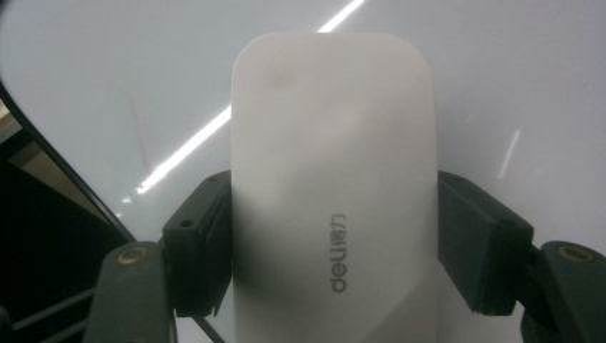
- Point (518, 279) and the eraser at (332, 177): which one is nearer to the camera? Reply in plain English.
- It looks like point (518, 279) is nearer.
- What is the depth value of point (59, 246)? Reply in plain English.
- It's 1042 millimeters away.
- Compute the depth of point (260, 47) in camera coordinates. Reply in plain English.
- Roughly 93 millimeters.
